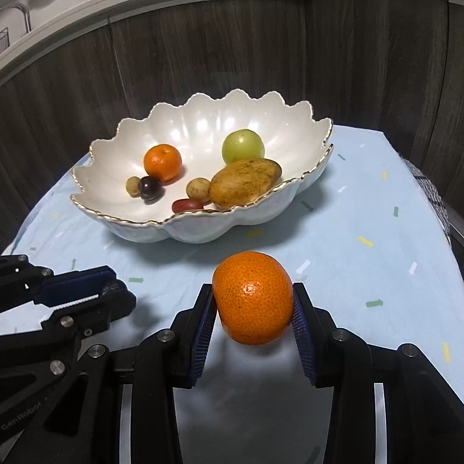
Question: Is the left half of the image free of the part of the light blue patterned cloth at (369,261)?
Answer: Yes.

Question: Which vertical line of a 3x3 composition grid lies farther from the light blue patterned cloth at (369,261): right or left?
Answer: Left.

